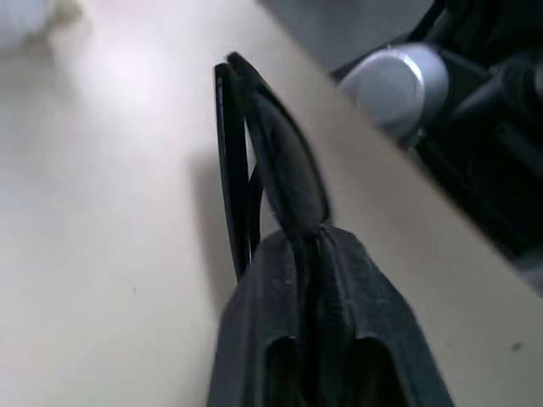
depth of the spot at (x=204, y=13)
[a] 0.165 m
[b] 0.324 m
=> a
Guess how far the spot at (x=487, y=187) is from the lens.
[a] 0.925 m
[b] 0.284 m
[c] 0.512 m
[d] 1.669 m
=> b
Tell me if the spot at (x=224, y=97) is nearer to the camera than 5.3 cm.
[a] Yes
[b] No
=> b
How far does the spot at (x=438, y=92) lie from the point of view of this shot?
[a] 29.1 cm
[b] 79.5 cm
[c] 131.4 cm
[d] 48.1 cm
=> a
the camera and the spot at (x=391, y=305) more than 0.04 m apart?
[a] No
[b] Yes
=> b
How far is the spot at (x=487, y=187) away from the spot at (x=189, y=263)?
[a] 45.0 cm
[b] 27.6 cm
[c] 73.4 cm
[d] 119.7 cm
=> b
